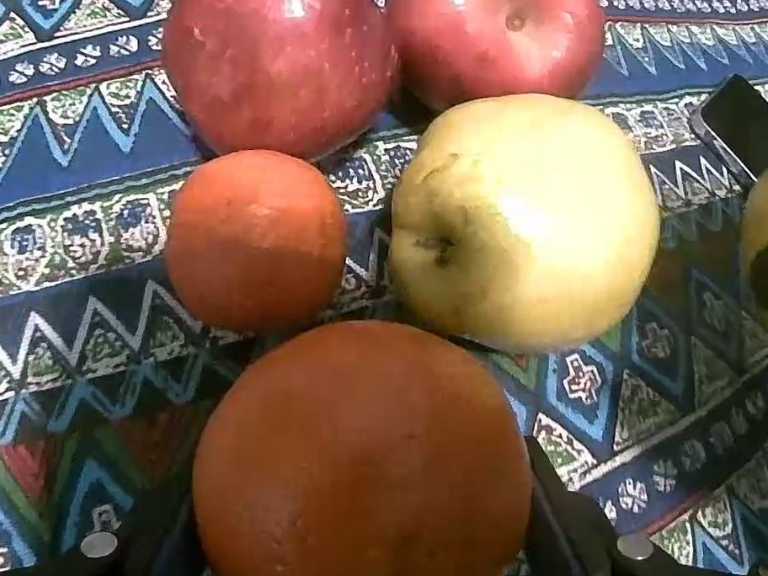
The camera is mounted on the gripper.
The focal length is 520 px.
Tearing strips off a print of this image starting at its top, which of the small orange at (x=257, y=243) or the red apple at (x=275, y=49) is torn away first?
the red apple
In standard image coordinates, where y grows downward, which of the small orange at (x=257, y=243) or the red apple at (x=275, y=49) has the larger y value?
the small orange
